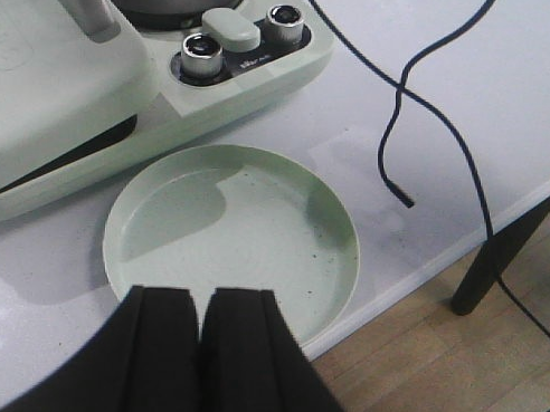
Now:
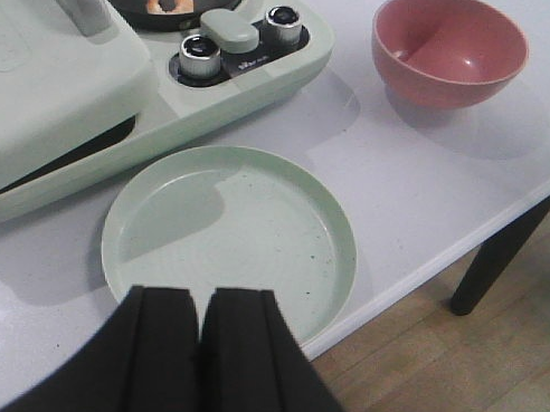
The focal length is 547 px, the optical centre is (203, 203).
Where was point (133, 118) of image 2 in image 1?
[135, 117]
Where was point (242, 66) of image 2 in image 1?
[243, 65]
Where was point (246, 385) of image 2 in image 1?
on the gripper
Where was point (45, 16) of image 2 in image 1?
[47, 14]
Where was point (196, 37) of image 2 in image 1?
[197, 36]
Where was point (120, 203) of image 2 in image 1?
[121, 202]
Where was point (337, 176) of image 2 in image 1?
[338, 176]
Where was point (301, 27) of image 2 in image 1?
[303, 26]
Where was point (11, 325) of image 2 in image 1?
[13, 324]
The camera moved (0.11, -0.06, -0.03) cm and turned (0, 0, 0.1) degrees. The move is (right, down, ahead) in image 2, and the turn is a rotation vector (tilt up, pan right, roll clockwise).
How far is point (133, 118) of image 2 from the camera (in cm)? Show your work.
Same point in image 1: (135, 117)
Lens distortion: small
Without the rotation = (135, 117) rotated by (0, 0, -0.1) degrees = (135, 117)
Parallax in x = 135 - 133 = 2 px, too small to triangulate
Depth: about 41.5 cm
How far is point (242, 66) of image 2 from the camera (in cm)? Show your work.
Same point in image 1: (243, 65)
Lens distortion: small
Without the rotation = (243, 65) rotated by (0, 0, -0.1) degrees = (243, 65)
Parallax in x = 243 - 242 = 1 px, too small to triangulate
Depth: about 45.4 cm
